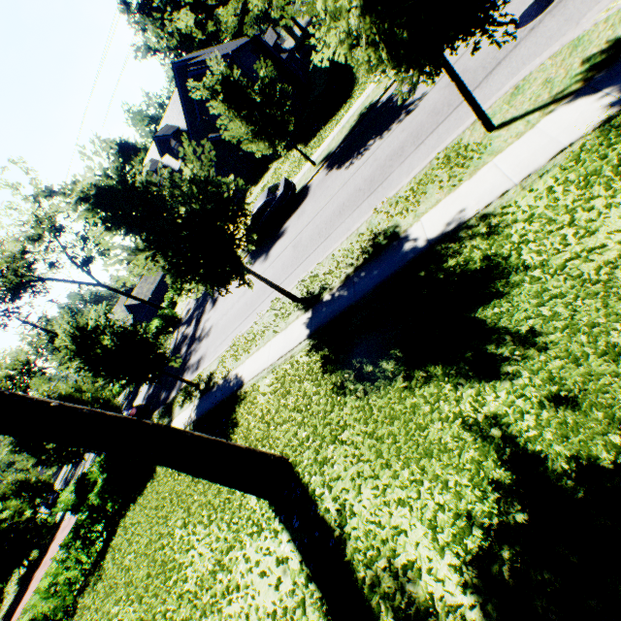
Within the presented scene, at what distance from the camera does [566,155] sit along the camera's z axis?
16.5 ft

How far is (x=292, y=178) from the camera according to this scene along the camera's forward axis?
2223 centimetres

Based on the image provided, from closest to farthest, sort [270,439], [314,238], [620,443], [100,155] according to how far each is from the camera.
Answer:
[620,443]
[270,439]
[100,155]
[314,238]

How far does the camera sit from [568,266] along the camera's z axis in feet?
13.3

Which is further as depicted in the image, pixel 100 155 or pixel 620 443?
pixel 100 155

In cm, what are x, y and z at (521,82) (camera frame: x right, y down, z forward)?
(466, -502, 686)

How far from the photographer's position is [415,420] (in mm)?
4523

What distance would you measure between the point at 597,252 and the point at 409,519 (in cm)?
395

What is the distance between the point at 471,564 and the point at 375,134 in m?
14.1

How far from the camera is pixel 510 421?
351cm

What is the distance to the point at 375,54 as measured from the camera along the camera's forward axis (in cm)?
544

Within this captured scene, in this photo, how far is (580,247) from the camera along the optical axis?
406 centimetres

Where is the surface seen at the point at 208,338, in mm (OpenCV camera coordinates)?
(-6321, 1707, 19172)

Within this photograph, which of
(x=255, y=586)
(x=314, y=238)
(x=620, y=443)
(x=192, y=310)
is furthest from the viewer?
(x=192, y=310)

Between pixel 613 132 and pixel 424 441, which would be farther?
pixel 613 132

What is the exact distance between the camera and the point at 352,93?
64.2 feet

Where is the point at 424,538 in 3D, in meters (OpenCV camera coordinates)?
(1.28, 2.56, 3.49)

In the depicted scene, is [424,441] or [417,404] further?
[417,404]

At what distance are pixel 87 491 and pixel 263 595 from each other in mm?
20077

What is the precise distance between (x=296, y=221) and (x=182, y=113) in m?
28.3

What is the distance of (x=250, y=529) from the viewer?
6.19 m

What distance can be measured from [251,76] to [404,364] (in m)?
29.3

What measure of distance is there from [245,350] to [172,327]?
2332 centimetres
